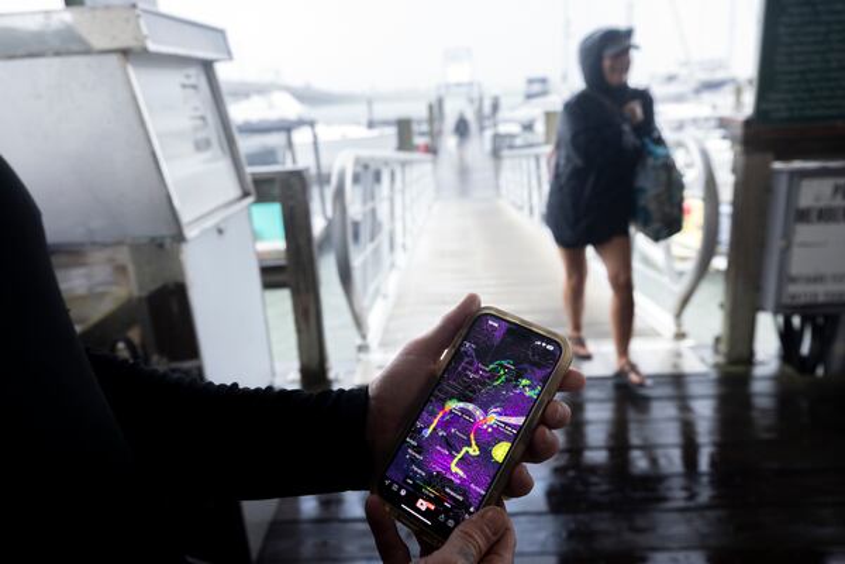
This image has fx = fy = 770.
Jaw opening for the gold phone case in cm? Tell me briefly.

Approximately 6.7 centimeters.

In the actual world, the gold phone case @ (521, 433) is how far from the smartphone @ (472, 423) in cm? Tell me briefly.

Roughly 3.1 centimeters in a straight line.

Please estimate the real-world length of the smartphone @ (472, 423), taking its longest visible dimension. Give it in cm. Answer in a sentence.

It comes to about 14.4 centimeters.

For a 10 centimeters opening, is the smartphone @ (472, 423) narrow enough?

Yes.

how long is the gold phone case actually, not in the image
Give it in cm. Tell me briefly.

Somewhere around 14.4 centimeters.

